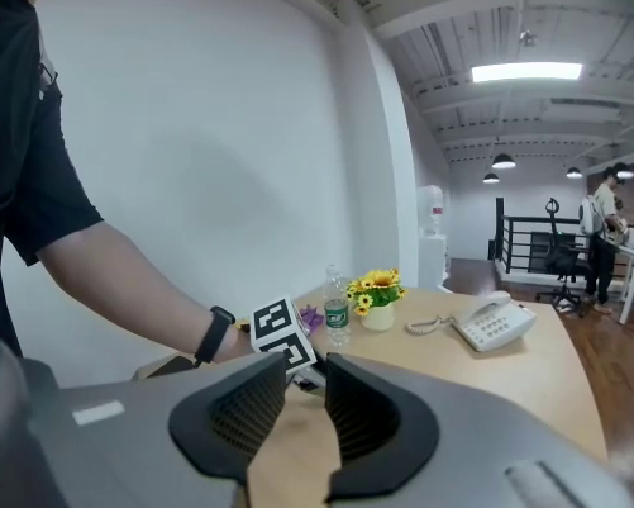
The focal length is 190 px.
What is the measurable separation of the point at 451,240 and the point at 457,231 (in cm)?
30.2

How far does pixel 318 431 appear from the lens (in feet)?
0.844

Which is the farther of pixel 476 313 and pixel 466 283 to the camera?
pixel 466 283

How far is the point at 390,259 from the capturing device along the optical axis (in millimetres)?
1191

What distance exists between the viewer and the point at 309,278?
3.083ft

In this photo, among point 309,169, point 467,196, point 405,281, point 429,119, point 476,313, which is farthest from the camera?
point 467,196

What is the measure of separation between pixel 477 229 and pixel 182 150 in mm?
6028

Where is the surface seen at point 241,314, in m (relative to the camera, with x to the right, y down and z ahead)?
(-0.288, 0.230, 0.674)

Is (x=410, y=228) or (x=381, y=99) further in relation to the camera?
(x=410, y=228)

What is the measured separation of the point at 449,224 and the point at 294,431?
19.648 ft

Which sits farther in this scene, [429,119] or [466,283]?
[429,119]

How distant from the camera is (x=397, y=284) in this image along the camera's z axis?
1.723ft

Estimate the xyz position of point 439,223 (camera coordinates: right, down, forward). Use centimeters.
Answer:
(114.4, -29.1, 162.2)

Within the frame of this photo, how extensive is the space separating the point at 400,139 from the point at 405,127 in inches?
10.42

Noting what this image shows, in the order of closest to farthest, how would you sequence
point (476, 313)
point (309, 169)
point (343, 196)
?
point (476, 313)
point (309, 169)
point (343, 196)

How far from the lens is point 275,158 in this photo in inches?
29.99

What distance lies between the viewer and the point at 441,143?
3.796 m

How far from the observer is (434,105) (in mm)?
2354

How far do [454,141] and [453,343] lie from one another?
5.054 metres

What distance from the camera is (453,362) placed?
359mm

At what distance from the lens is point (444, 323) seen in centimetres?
51.2

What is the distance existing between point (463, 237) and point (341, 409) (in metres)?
6.031

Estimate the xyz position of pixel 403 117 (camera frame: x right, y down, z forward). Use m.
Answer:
(0.686, -1.086, 1.284)
